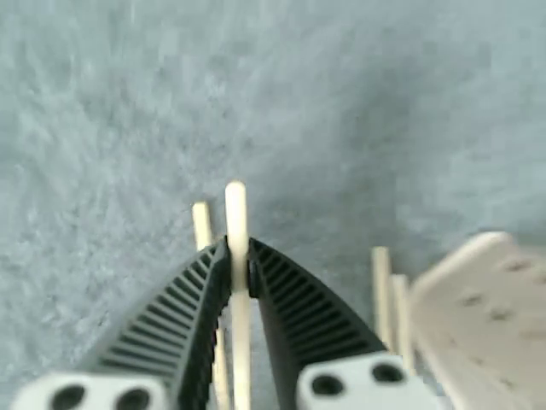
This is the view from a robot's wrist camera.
The camera sees pixel 52,213 at a depth of 153 millimetres.
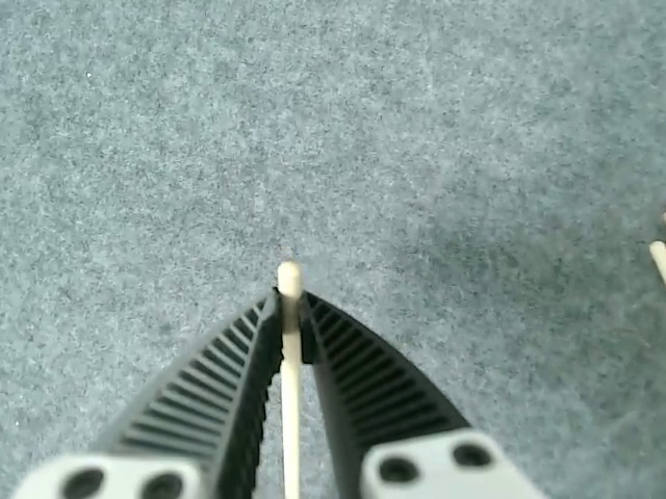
The camera sees pixel 583,397 at a depth of 198 millimetres.
